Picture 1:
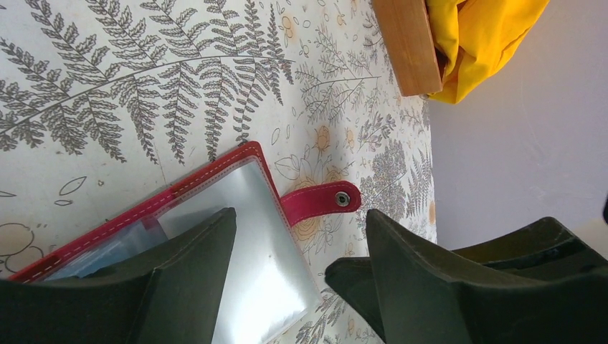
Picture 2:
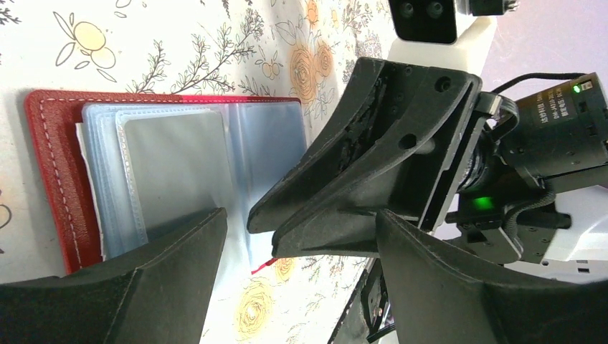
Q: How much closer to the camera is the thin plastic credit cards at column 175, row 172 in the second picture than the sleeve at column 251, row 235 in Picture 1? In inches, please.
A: 1 inch.
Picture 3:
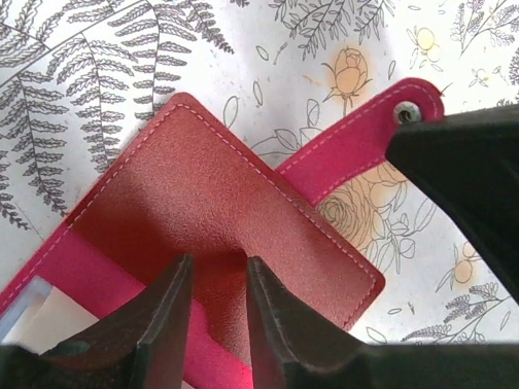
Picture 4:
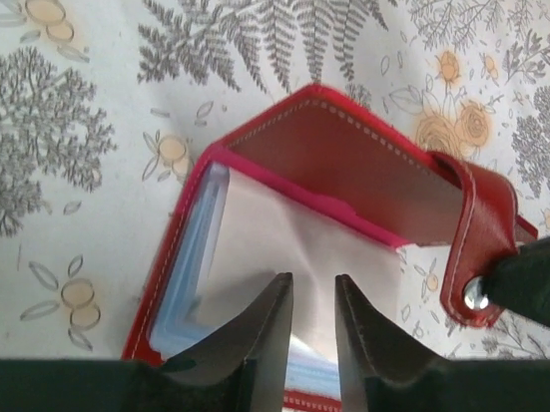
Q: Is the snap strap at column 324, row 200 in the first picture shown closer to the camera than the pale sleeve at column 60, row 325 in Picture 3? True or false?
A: False.
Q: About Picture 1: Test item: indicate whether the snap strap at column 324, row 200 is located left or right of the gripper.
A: Right.
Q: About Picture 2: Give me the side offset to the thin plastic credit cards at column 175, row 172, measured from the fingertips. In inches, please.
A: Left 2 inches.
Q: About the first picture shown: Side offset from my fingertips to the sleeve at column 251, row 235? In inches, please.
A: Left 1 inch.
